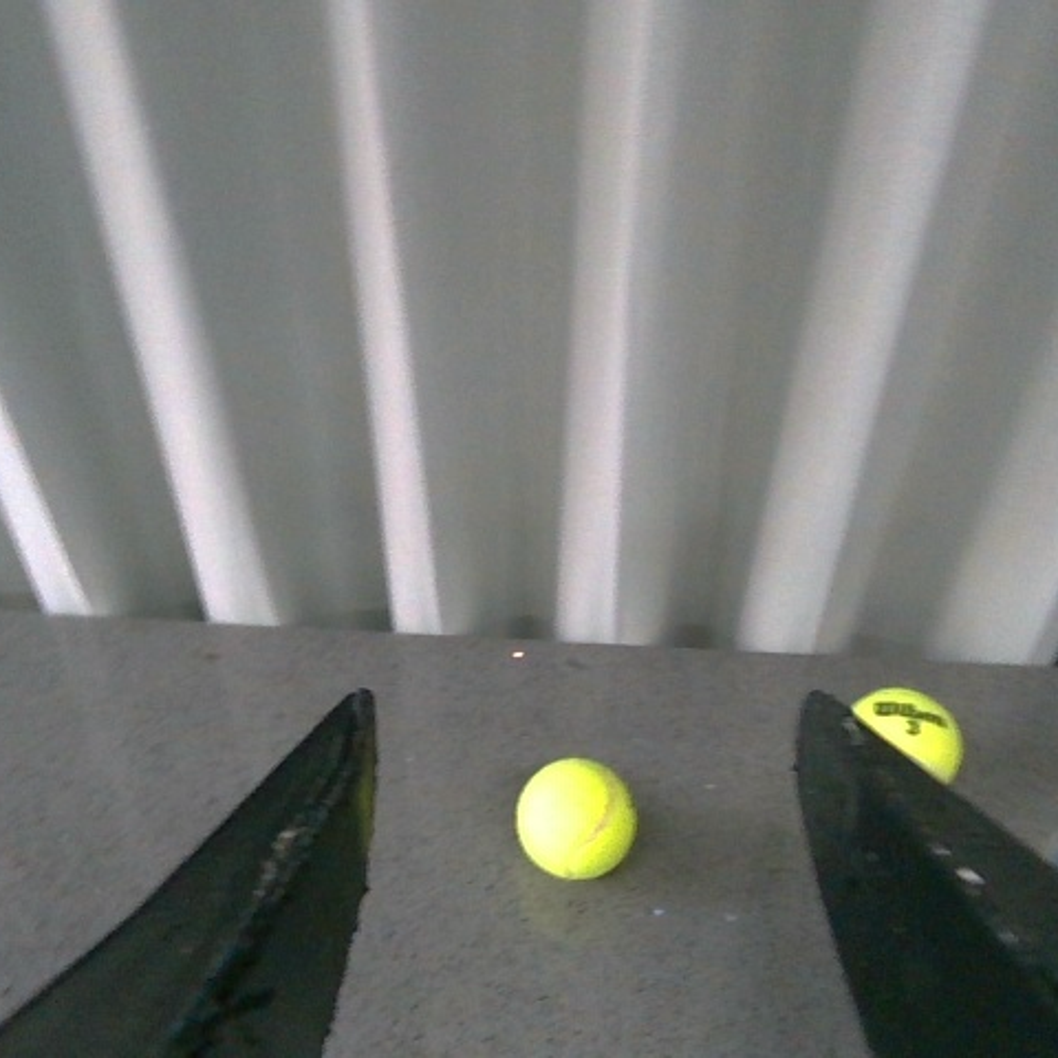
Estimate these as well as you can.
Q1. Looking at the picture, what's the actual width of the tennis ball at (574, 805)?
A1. Roughly 2.6 inches

